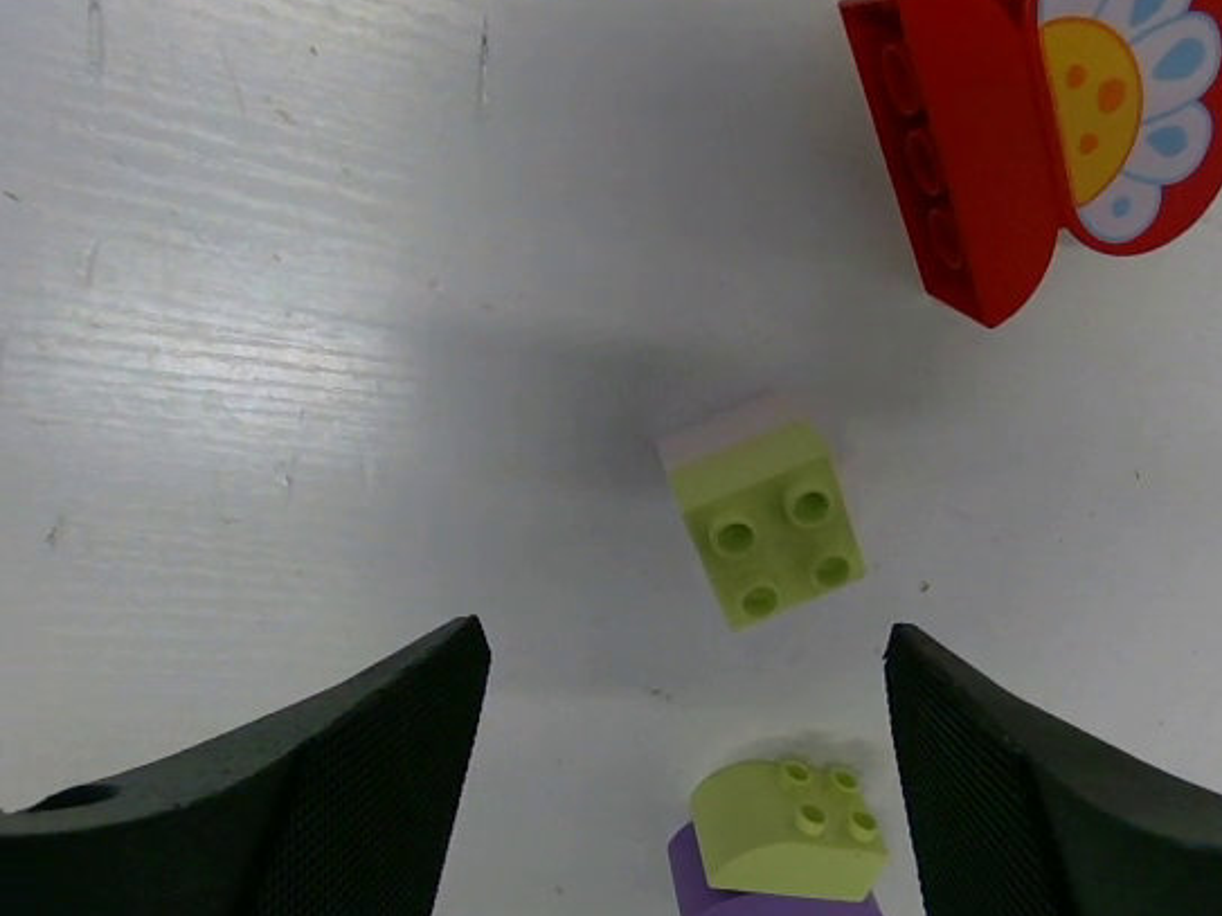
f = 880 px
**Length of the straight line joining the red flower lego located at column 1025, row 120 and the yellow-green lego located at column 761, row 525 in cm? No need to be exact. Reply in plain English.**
Close to 9 cm.

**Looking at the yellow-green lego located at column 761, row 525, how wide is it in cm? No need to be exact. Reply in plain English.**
3 cm or so.

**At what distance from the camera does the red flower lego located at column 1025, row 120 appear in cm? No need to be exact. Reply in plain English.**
I'd say 16 cm.

